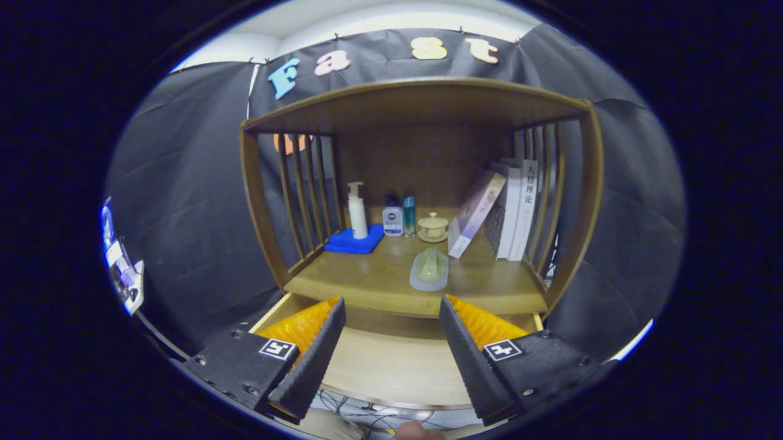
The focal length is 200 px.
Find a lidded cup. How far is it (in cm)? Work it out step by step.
Pixel: (433, 227)
Edges: (417, 226), (447, 228)
Apparent size = sqrt((447 - 417)^2 + (228 - 226)^2) = 30 px
Actual size: about 8.3 cm
Distance = focal length * actual size / apparent size = 200 * 8.3 / 30 = 55.3 cm
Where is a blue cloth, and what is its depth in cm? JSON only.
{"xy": [350, 242], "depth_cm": 52.3}
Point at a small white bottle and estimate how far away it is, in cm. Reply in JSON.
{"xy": [393, 218], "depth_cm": 58.4}
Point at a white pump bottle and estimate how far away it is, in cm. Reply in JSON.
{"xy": [356, 211], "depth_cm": 55.0}
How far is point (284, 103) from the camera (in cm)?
79.7
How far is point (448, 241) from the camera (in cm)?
52.6
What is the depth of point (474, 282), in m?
0.363
